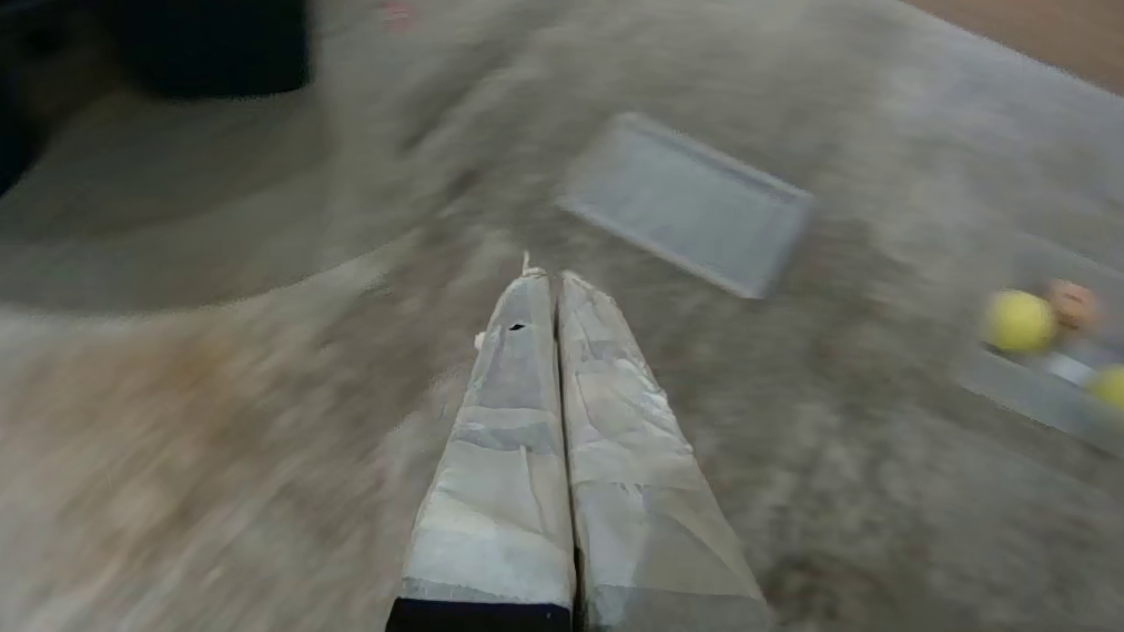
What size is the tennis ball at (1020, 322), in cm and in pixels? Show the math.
Actual size: about 6.2 cm
Opposite edges: (1016, 351), (1025, 293)
Size in the image = sqrt((1025 - 1016)^2 + (351 - 293)^2) = 59 px
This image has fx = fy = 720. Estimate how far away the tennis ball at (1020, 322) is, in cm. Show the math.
Distance from the camera = focal length * actual size / size in the image = 720 * 6.2 / 59 = 75.7 cm
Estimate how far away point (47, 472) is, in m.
0.714
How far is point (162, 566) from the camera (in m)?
0.671
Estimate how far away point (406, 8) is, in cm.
106.0
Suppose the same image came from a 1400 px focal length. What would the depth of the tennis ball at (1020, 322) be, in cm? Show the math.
Distance from the camera = focal length * actual size / size in the image = 1400 * 6.2 / 59 = 147.1 cm
